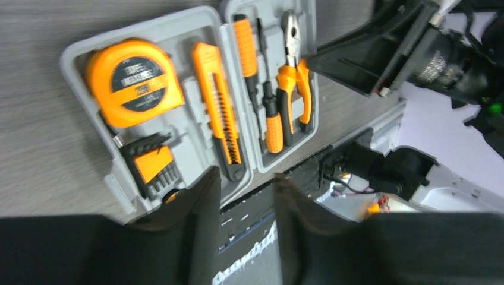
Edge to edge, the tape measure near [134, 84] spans 2 in.
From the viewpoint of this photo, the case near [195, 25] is 8 in away.
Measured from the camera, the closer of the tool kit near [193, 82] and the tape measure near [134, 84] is the tape measure.
